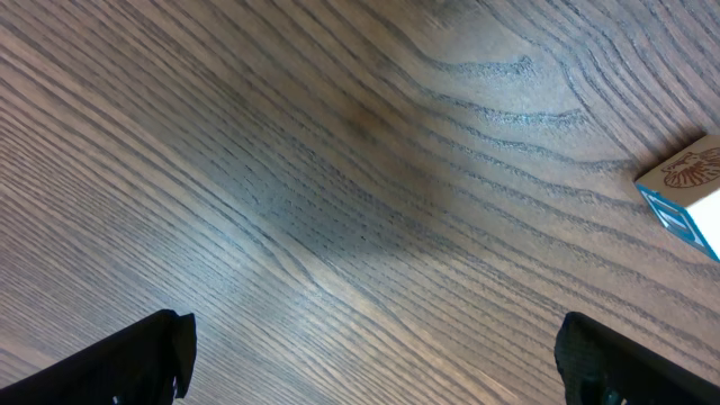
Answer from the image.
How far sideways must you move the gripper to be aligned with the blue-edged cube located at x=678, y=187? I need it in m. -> 0.115 m right
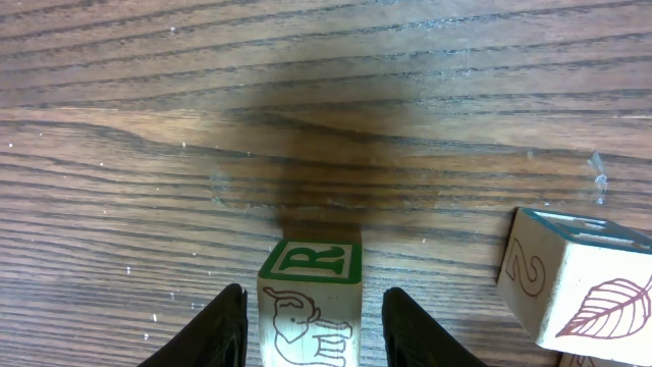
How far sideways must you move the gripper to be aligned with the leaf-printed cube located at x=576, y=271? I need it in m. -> 0.063 m right
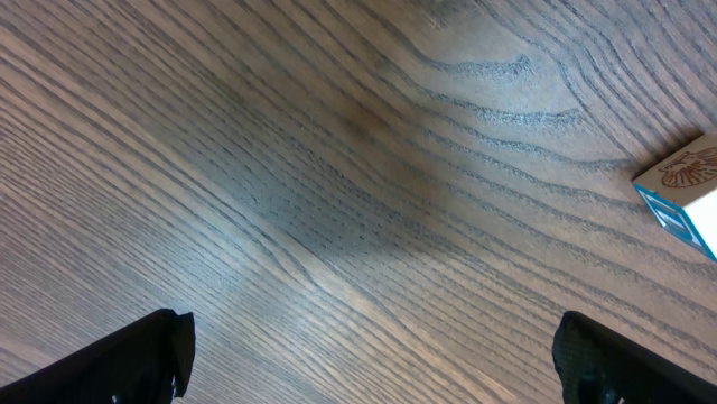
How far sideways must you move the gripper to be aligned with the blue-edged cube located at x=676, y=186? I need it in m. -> 0.115 m right
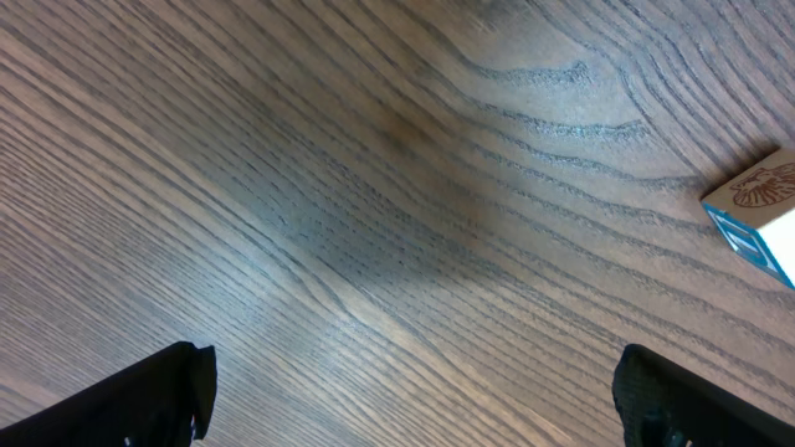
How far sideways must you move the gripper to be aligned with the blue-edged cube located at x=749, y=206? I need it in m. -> 0.115 m right
